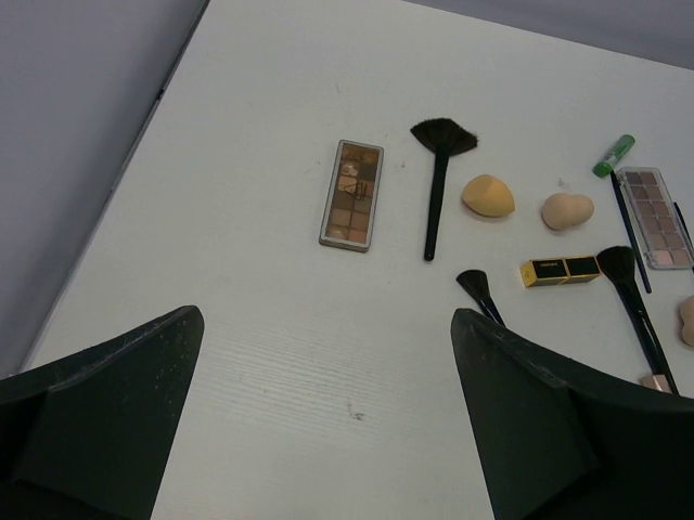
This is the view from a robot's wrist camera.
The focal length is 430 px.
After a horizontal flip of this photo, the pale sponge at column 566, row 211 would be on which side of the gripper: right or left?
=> Left.
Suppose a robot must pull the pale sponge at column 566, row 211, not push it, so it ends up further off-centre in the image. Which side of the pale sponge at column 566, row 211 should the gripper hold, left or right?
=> Right.
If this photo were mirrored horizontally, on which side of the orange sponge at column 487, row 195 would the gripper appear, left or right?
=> Right.
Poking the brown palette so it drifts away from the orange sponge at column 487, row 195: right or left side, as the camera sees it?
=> Right.
